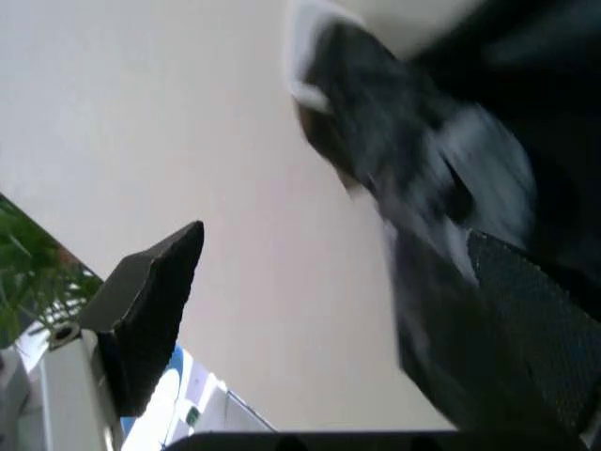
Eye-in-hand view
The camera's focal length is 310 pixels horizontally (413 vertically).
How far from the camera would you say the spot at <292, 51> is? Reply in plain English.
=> The distance between the lens and the spot at <292, 51> is 20.2 cm.
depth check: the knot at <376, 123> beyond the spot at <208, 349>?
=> No.
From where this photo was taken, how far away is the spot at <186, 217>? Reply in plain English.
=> Relative to the camera, the spot at <186, 217> sits at a depth of 38.6 cm.
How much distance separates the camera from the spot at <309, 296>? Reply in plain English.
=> Along the camera's viewing axis, the spot at <309, 296> is 33.3 cm out.
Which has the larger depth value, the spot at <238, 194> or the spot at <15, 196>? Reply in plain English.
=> Measured from the camera, the farther of the spot at <238, 194> and the spot at <15, 196> is the spot at <15, 196>.
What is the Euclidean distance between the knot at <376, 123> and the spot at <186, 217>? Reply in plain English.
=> The real-world distance between the knot at <376, 123> and the spot at <186, 217> is approximately 29.9 cm.
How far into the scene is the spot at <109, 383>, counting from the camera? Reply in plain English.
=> The spot at <109, 383> appears at a camera distance of 7.5 cm.
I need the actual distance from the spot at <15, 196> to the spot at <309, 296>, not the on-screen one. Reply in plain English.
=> Between the spot at <15, 196> and the spot at <309, 296>, the distance is 81.3 cm.
